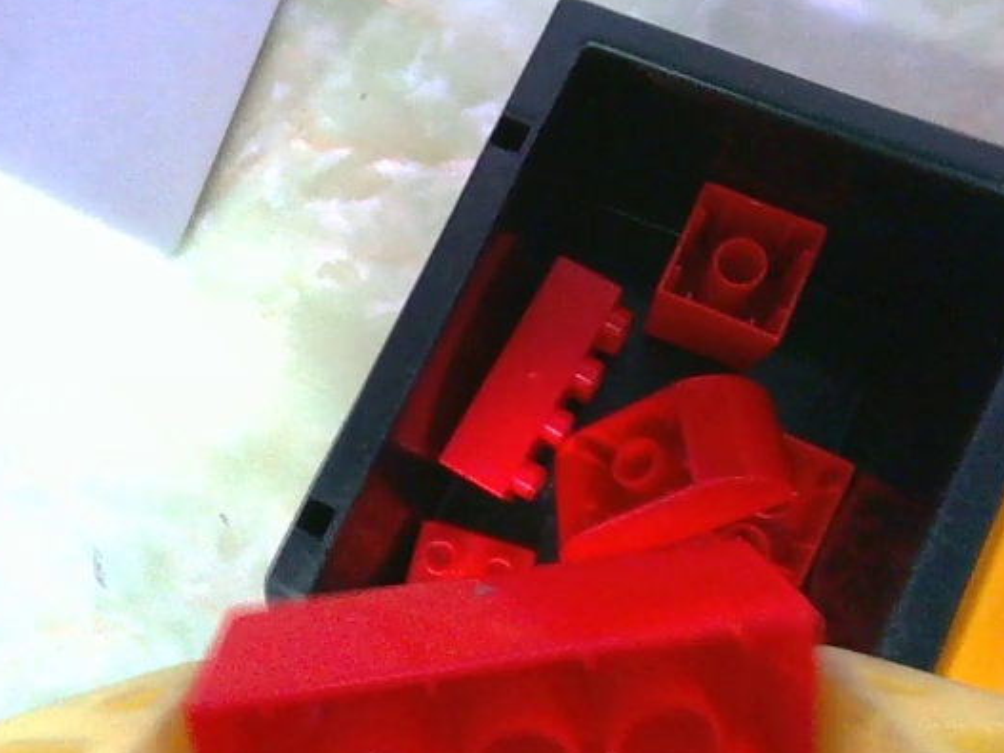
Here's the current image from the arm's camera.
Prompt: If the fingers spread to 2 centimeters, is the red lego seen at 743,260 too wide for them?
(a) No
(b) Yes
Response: (b)

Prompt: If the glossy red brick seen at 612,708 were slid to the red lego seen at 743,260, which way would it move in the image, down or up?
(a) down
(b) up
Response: (b)

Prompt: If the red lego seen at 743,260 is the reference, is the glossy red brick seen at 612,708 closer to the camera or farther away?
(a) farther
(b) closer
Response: (b)

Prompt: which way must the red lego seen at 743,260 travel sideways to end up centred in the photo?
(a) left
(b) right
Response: (a)

